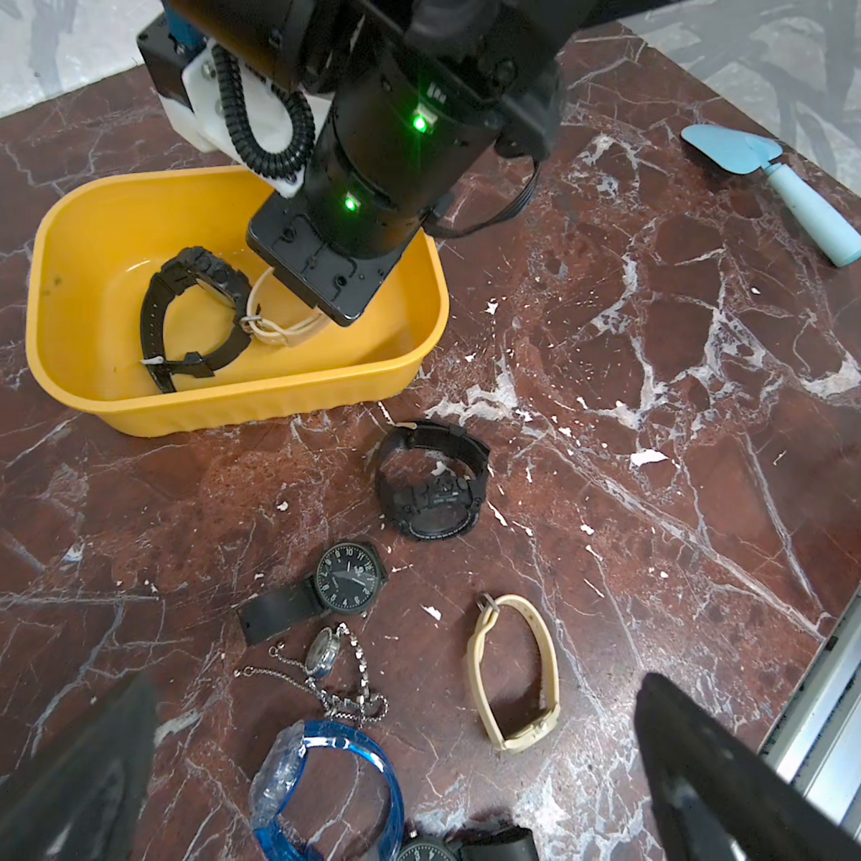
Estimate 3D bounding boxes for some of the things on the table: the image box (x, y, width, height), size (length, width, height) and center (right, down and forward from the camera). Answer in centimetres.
1. beige watch strap: [468, 594, 92, 157]; [7.2, 5.2, 3.2]; [4.8, 12.6, 27.9] cm

